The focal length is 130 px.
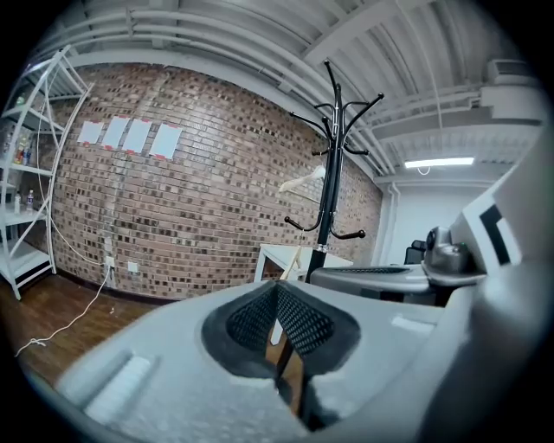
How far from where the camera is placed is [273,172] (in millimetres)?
1305

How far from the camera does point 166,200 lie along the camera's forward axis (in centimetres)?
85.2

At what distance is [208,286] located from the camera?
106.4 cm

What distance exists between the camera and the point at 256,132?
3.833 feet

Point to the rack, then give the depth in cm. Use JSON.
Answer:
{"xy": [329, 173], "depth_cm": 41.2}

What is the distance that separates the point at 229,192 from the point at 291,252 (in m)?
0.80

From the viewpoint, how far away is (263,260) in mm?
1236

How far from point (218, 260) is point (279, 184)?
38.16 inches

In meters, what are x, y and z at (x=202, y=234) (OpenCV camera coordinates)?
(-0.625, 0.137, 1.025)

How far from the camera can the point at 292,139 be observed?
4.552 ft

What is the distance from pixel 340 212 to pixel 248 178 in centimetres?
163.8

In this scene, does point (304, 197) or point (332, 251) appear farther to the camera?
point (332, 251)

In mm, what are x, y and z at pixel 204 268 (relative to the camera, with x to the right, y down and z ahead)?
(-643, 458, 1046)

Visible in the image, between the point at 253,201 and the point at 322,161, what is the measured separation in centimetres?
114.3

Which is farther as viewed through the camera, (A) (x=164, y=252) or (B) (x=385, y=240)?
(B) (x=385, y=240)

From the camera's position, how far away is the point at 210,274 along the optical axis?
1.08 meters

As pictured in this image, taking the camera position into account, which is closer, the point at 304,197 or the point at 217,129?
the point at 217,129

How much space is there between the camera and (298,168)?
1.46 meters
